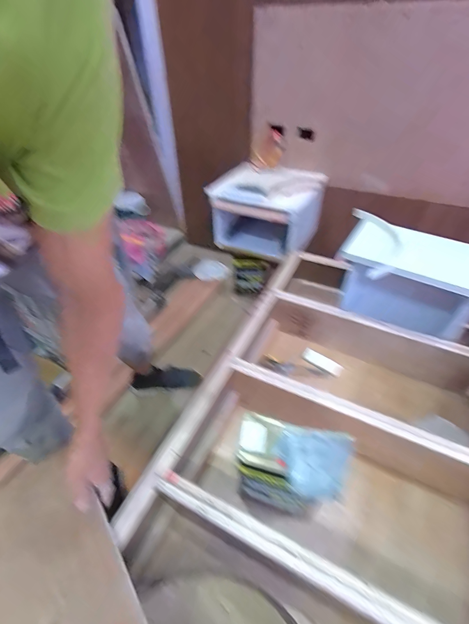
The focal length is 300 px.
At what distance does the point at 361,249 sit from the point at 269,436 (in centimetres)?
76.3

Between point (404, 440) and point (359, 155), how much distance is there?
1.516 m

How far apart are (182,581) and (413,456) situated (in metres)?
0.525

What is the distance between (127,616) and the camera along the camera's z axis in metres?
0.427

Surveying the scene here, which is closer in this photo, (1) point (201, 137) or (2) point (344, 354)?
(2) point (344, 354)

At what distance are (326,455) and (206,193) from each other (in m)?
1.043

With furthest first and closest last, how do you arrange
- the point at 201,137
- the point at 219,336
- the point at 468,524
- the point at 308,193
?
the point at 201,137, the point at 219,336, the point at 308,193, the point at 468,524

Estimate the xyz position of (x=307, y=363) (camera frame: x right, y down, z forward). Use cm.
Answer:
(23.0, 16.2, 93.8)

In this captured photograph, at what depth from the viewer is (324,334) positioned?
0.961m

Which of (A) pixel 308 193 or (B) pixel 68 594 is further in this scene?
(A) pixel 308 193

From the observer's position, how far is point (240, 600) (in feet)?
1.812

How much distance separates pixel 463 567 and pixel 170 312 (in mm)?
1302

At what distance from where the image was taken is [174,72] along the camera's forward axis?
1.418 m

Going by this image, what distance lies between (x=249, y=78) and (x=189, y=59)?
32.8 cm

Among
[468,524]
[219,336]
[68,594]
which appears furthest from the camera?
[219,336]

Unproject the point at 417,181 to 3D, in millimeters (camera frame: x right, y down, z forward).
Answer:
(946, -676, 1543)

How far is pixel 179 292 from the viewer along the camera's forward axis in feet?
5.346

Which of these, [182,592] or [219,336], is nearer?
[182,592]

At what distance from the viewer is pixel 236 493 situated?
2.249ft

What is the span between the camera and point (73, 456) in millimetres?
472

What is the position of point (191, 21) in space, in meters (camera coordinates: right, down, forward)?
(-0.180, -1.231, 1.259)

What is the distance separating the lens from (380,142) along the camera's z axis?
4.869ft

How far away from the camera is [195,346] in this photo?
52.05 inches
